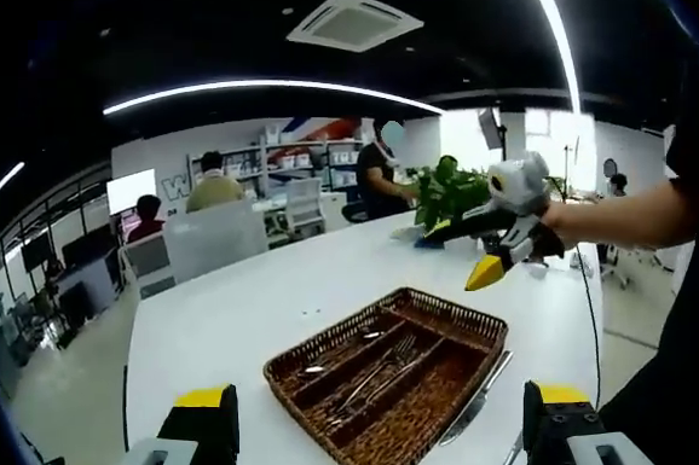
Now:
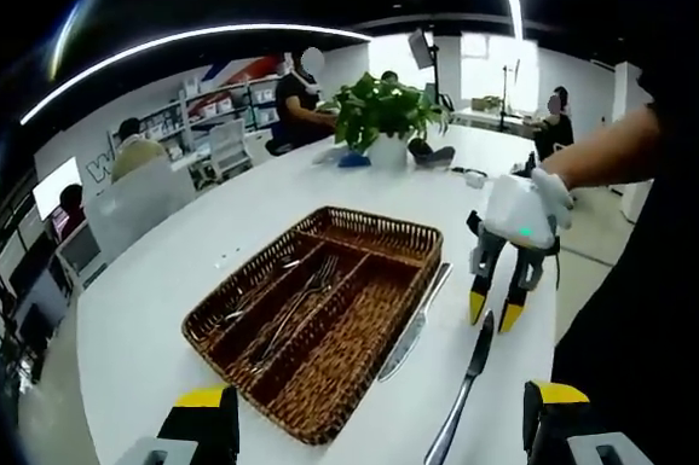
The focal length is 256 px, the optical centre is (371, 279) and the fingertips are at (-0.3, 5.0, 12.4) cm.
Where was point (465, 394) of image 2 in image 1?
[510, 462]
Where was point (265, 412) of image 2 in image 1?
[340, 456]
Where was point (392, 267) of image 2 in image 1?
[462, 350]
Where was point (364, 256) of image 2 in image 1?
[440, 339]
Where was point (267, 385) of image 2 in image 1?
[343, 435]
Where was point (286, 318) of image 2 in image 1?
[364, 381]
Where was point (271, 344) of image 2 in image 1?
[347, 401]
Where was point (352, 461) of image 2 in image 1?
out of view
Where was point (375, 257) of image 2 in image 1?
[449, 341]
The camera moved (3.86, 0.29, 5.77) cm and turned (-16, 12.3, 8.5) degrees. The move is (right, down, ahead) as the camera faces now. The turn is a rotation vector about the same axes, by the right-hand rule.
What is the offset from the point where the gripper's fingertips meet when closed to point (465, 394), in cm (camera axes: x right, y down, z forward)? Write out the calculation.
Match in image 1: (510, 462)
Lens distortion: too large to triangulate
Estimated depth: about 24.7 cm
Right of the camera: about 10.3 cm
Down from the camera: about 12.6 cm
From the fingertips = (right, down, depth) - fingertips = (10.3, 12.6, 24.7) - (-0.3, 5.0, 12.4) = (10.6, 7.6, 12.3) cm
Between the fingers? no
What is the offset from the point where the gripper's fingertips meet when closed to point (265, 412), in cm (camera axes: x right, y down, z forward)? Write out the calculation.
Match in image 1: (340, 456)
Lens distortion: too large to triangulate
Estimated depth: about 19.7 cm
Right of the camera: about -9.7 cm
Down from the camera: about 12.2 cm
From the fingertips = (right, down, depth) - fingertips = (-9.7, 12.2, 19.7) - (-0.3, 5.0, 12.4) = (-9.4, 7.2, 7.3) cm
Between the fingers? no
